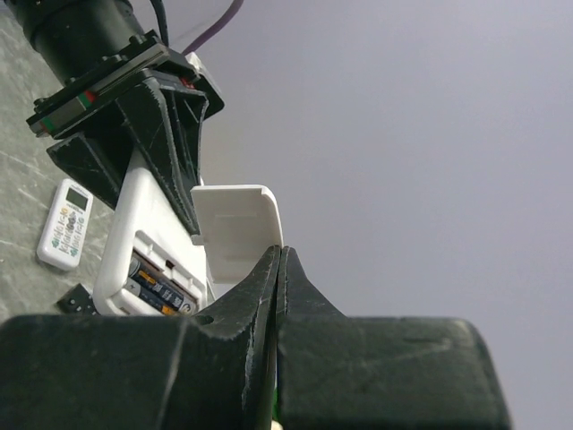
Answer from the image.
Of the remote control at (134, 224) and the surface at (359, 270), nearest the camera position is the remote control at (134, 224).
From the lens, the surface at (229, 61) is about 78.1 cm away.
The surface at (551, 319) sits 58.2 cm from the camera.
